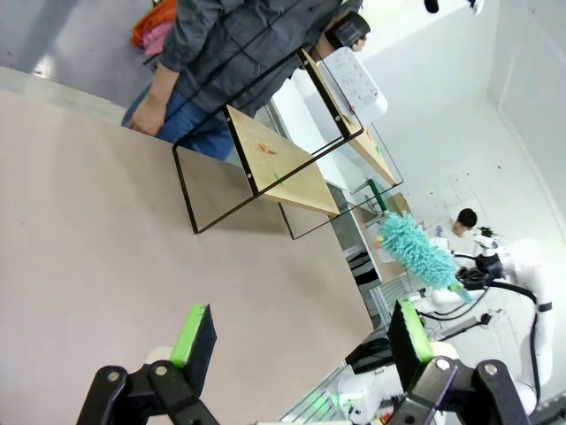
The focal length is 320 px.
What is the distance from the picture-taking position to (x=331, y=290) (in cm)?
105.7

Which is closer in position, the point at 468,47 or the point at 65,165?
the point at 65,165

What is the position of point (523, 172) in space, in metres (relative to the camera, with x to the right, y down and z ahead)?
(2.051, -0.498, 2.245)

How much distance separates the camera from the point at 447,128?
269.1 centimetres

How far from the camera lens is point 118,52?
1594mm

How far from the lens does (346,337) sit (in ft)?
3.135

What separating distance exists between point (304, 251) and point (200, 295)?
0.537 meters

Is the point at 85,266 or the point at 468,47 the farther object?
the point at 468,47

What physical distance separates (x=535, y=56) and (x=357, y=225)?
1804mm

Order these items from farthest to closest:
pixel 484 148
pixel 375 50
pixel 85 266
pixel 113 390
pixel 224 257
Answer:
pixel 484 148, pixel 375 50, pixel 224 257, pixel 85 266, pixel 113 390

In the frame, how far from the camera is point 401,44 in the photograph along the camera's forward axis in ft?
5.764

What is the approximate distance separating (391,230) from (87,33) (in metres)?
1.988

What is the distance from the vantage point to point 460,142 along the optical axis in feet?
8.568

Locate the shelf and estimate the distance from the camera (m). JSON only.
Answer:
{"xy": [283, 155], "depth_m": 0.698}

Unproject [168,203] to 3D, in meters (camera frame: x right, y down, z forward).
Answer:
(-0.240, -0.052, 0.602)

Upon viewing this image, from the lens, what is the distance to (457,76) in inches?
87.04

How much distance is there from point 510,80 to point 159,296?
2.895 metres

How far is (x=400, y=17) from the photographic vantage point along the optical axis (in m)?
1.559
